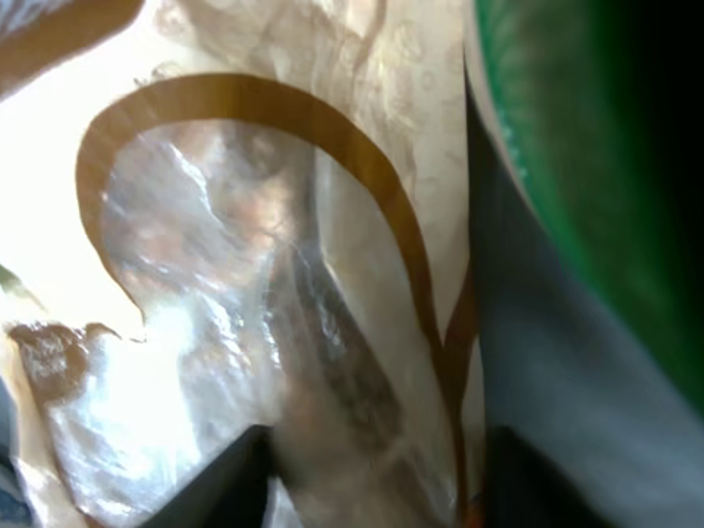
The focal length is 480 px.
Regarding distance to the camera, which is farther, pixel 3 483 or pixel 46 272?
pixel 3 483

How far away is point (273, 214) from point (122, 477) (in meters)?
0.07

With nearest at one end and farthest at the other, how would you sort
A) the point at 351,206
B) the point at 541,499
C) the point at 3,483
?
the point at 541,499
the point at 351,206
the point at 3,483

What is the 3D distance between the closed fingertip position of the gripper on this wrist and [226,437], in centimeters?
2.8

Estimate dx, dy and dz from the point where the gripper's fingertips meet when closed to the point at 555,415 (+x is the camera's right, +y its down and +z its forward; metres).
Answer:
(0.041, -0.001, 0.006)

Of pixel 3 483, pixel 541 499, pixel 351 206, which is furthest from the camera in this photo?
pixel 3 483

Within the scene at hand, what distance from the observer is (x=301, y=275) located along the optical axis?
87 mm

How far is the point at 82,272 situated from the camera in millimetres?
100

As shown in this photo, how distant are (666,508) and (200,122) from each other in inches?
5.01

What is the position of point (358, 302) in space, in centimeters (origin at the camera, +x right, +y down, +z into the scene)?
(0.1, 0.7, 8.8)

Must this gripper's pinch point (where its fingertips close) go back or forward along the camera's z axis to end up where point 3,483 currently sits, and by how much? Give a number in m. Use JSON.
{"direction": "forward", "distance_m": 0.044}

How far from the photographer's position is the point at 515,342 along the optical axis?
0.322 feet

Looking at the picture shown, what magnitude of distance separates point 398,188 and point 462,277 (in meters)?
0.02

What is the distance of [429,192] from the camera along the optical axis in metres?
0.09

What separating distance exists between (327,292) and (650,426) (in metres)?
0.07

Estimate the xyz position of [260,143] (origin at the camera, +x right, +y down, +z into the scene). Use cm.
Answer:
(-1.7, -2.2, 8.7)

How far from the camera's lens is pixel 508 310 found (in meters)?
0.10

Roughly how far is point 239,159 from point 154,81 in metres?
0.02

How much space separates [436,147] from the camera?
0.09 metres

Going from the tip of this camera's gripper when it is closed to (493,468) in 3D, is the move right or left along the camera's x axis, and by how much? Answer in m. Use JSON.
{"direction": "right", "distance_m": 0.018}

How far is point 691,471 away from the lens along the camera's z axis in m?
0.10

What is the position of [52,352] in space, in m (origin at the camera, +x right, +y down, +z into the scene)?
(-0.065, 0.019, 0.105)

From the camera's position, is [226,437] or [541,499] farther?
[226,437]

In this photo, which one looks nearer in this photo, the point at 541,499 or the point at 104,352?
the point at 541,499

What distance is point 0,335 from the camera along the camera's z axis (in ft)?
0.35

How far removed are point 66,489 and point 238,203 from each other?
79mm

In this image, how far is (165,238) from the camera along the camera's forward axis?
3.63 inches
